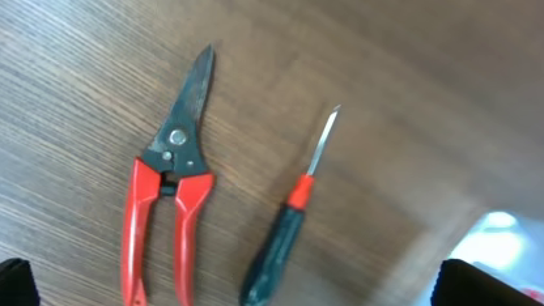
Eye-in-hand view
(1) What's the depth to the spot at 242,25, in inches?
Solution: The camera is 10.6 inches from the spot at 242,25.
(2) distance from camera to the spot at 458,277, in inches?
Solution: Close to 3.6 inches.
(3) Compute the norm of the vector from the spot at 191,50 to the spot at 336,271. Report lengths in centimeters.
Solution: They're about 18.5 centimeters apart.
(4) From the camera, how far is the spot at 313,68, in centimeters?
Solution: It's roughly 28.5 centimeters from the lens.
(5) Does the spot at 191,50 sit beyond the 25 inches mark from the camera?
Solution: No.
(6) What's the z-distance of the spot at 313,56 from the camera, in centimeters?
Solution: 28.4 centimeters.
